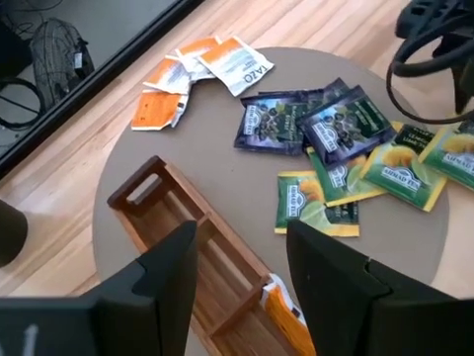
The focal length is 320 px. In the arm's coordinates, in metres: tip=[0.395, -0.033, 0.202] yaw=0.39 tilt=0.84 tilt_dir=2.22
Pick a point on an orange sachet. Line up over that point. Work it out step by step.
Orange sachet: pixel (279, 304)
Spot straight below the gripper: (283, 289)
Error right in the image ≈ -0.005 m
Error up in the image ≈ -0.009 m
Image right, in the arm's axes = (cos(yaw), sin(yaw)) = (cos(0.39), sin(0.39)) = (0.925, 0.380)
Image up, in the arm's axes = (-sin(yaw), cos(yaw)) = (-0.380, 0.925)
Move = error right * image right + error up * image up = -0.005 * (0.925, 0.380) + (-0.009) * (-0.380, 0.925) = (-0.001, -0.010) m
Target = tip + move = (0.395, -0.033) + (-0.001, -0.010) = (0.394, -0.043) m
Length of the move = sqrt((-0.001)^2 + (-0.010)^2) = 0.010 m
Lined up before moving (within 0.02 m)? 0.010 < 0.02, so yes
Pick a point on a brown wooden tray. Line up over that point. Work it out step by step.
Brown wooden tray: pixel (223, 273)
Spot straight below the gripper: (283, 289)
Error right in the image ≈ -0.061 m
Error up in the image ≈ 0.025 m
Image right, in the arm's axes = (cos(yaw), sin(yaw)) = (cos(0.39), sin(0.39)) = (0.925, 0.380)
Image up, in the arm's axes = (-sin(yaw), cos(yaw)) = (-0.380, 0.925)
Move = error right * image right + error up * image up = -0.061 * (0.925, 0.380) + 0.025 * (-0.380, 0.925) = (-0.066, 0.000) m
Target = tip + move = (0.395, -0.033) + (-0.066, 0.000) = (0.329, -0.033) m
Length of the move = sqrt((-0.066)^2 + 0.000^2) = 0.066 m
Lined up before moving (within 0.02 m)? 0.066 >= 0.02, so no
